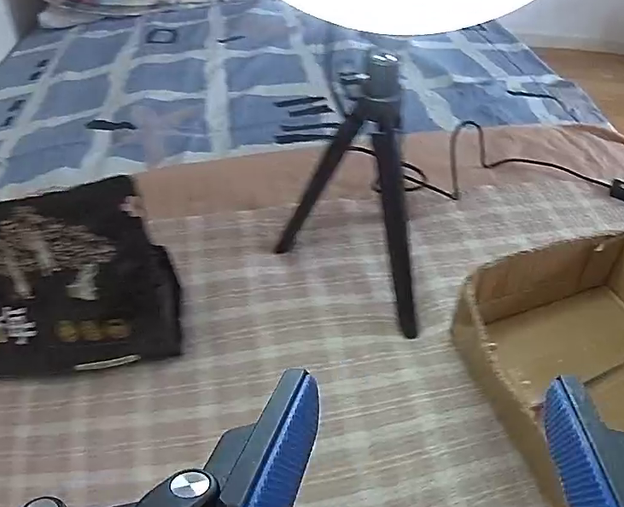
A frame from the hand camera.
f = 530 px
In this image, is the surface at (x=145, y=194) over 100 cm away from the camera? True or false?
false
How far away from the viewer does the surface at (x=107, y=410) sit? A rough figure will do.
34 cm
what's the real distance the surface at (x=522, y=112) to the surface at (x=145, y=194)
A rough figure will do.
50 cm
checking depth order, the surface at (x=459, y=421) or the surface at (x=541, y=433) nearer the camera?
the surface at (x=541, y=433)
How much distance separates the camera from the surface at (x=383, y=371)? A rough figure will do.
36 cm
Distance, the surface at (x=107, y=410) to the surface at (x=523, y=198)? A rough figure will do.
42 cm
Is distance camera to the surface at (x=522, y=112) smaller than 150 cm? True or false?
true
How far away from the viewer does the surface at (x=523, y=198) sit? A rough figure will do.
50 cm
